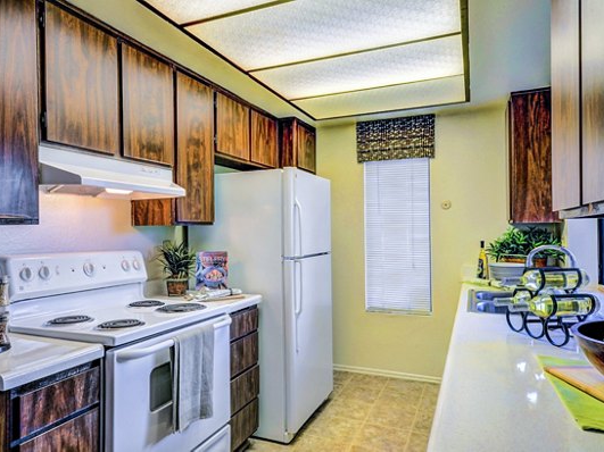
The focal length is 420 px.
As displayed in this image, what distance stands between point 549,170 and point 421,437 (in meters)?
1.96

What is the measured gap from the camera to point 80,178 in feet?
5.41

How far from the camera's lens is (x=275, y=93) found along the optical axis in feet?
9.06

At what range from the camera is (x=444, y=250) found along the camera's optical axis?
11.9 ft

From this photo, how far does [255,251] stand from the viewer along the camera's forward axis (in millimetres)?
2720

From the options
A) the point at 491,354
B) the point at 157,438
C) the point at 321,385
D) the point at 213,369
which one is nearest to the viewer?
the point at 491,354

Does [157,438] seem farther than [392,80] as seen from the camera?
No

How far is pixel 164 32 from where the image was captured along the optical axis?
205 centimetres

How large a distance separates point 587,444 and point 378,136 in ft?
10.5

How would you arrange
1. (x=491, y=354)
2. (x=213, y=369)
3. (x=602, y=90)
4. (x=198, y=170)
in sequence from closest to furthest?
1. (x=602, y=90)
2. (x=491, y=354)
3. (x=213, y=369)
4. (x=198, y=170)

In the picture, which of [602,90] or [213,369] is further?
[213,369]

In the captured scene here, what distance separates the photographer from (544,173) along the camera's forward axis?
9.38ft

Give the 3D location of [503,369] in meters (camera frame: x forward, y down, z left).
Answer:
(1.28, 0.44, -0.61)

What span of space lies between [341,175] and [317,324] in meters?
1.52

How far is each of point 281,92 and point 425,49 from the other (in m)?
1.01

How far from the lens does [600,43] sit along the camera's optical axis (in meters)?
0.78

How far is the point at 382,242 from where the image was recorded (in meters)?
3.84

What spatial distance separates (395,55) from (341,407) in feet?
8.14

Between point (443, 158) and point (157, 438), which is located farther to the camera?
point (443, 158)

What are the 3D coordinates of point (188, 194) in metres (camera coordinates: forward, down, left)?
(2.47, -0.19, 0.68)

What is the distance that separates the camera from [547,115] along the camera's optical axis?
2846mm

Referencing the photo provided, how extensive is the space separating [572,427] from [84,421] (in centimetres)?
148

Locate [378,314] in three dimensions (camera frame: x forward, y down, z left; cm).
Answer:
(383, 81, -70)
